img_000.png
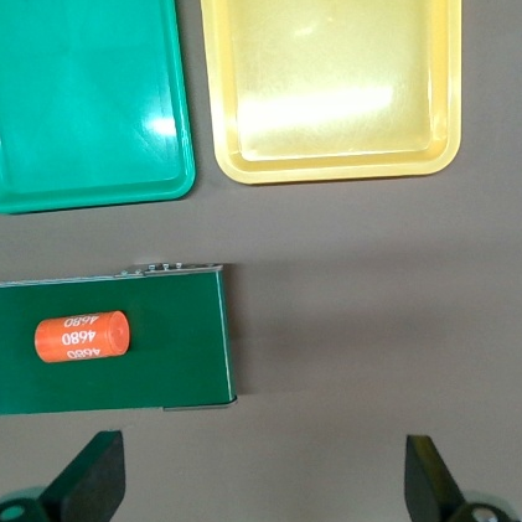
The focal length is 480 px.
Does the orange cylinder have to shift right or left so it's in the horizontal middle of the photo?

Right

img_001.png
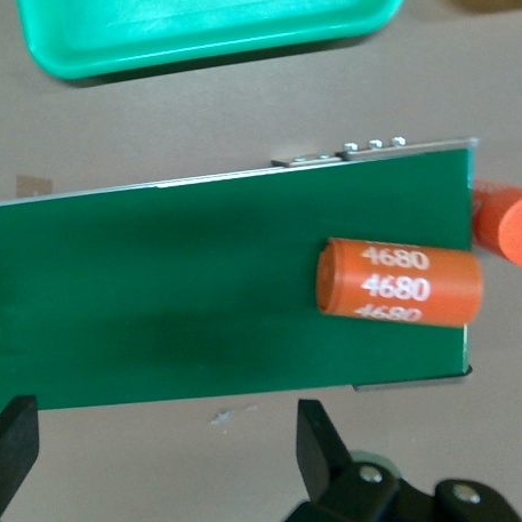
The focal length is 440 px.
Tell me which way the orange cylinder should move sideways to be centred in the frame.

Left

